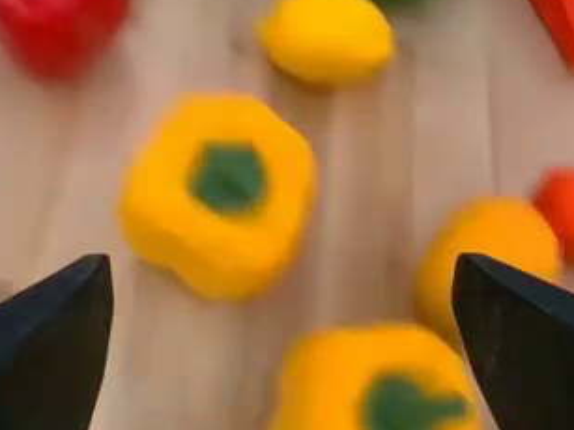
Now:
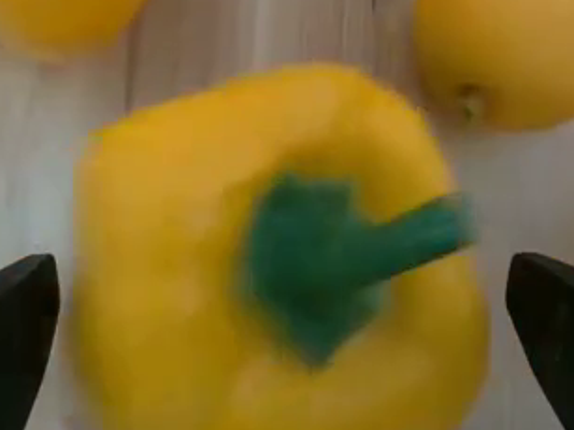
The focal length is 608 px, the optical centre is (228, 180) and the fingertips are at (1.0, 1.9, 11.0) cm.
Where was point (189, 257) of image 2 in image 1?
[346, 408]
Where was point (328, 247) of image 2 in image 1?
[405, 409]
